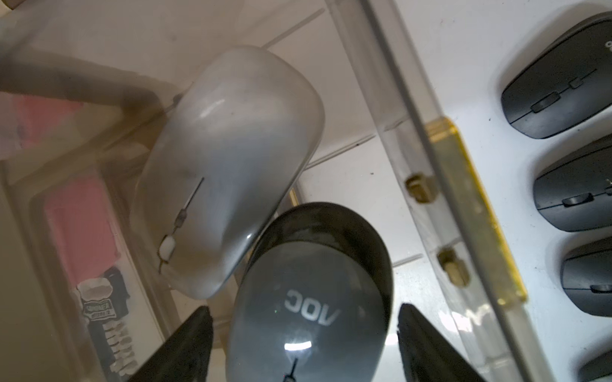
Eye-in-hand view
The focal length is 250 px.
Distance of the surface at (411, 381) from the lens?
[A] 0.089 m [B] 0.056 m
[A]
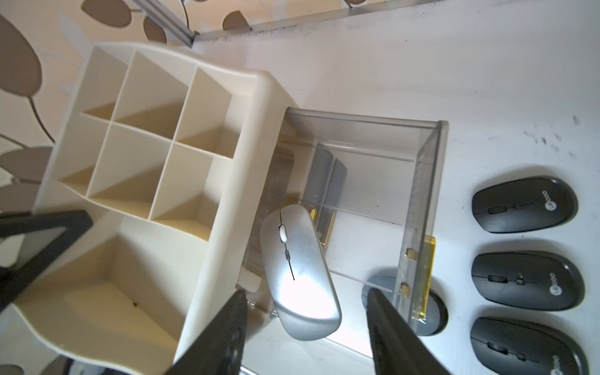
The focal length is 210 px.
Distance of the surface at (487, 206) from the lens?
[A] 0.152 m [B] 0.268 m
[B]
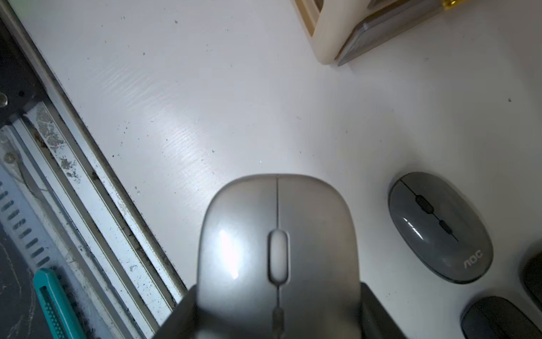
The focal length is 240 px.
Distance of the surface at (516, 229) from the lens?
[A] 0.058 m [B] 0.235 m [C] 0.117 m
[B]
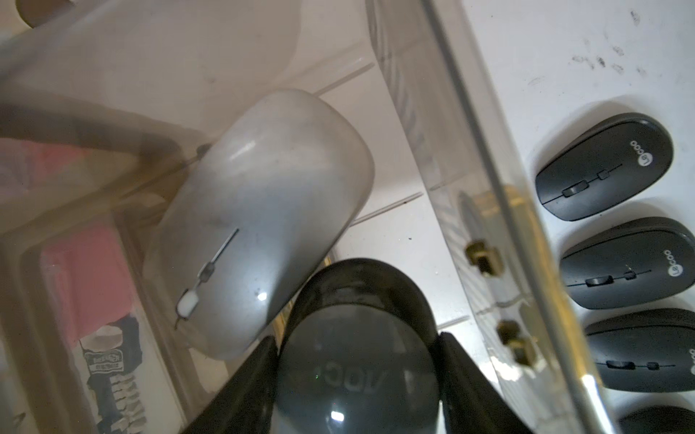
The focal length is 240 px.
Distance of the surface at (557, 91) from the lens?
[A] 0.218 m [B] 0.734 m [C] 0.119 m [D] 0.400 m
[A]
